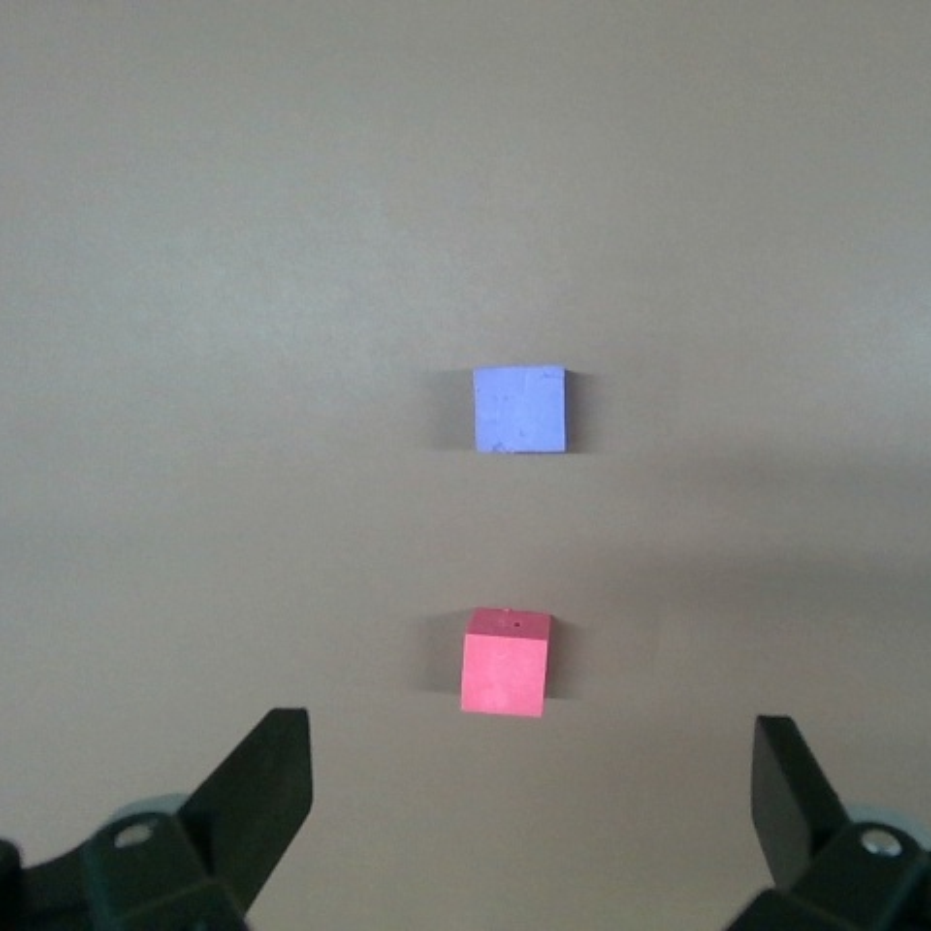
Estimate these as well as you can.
Given a maximum fingertip travel of 86 cm, is the blue-purple cube at (520, 398) within reach of the gripper? Yes or no?
Yes

Would the gripper fingertips be able to reach the red-pink cube at (507, 641) by moving at most 28 cm in a straight line? Yes or no?
No

